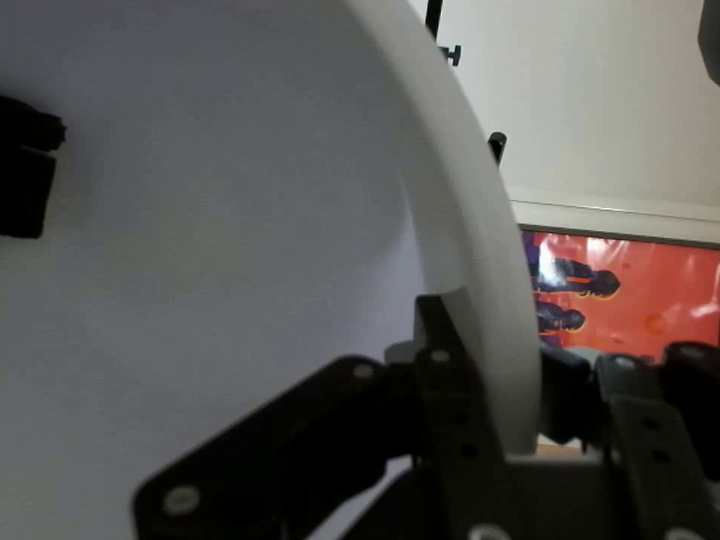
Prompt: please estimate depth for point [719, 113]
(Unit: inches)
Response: 74 inches.

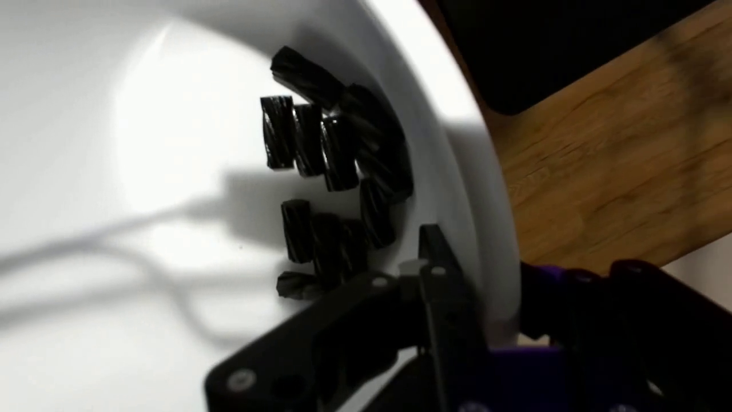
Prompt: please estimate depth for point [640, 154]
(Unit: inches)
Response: 53 inches.

